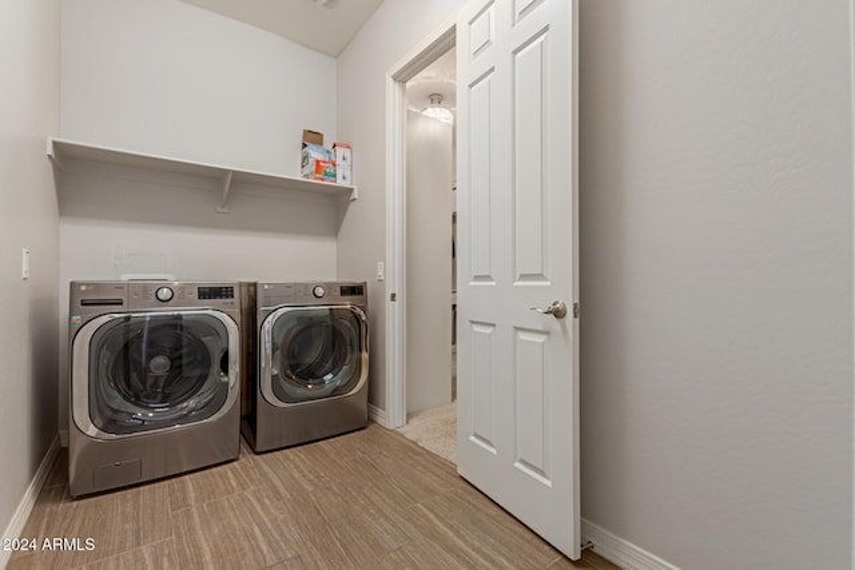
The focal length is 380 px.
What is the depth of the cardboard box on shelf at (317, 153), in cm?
270.5
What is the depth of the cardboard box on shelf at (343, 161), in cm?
276.6
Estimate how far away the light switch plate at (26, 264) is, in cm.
147.5
